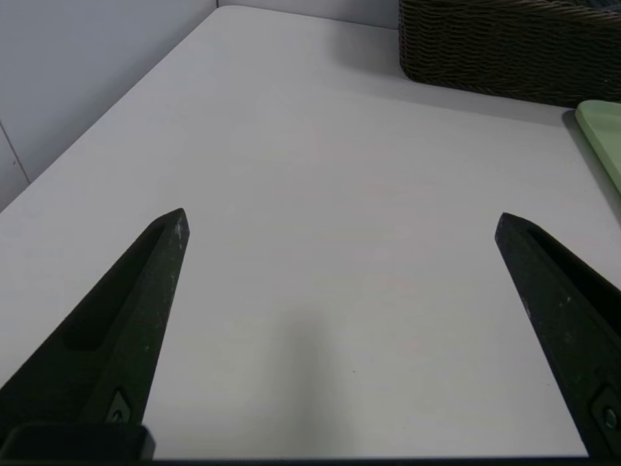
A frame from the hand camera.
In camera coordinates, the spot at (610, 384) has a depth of 7.7 centimeters.
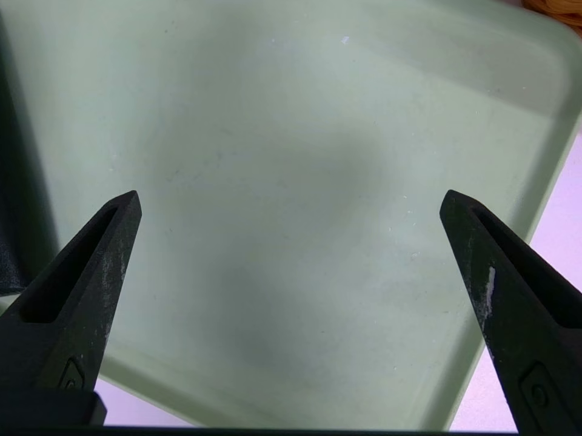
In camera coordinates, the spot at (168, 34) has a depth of 22.6 centimeters.
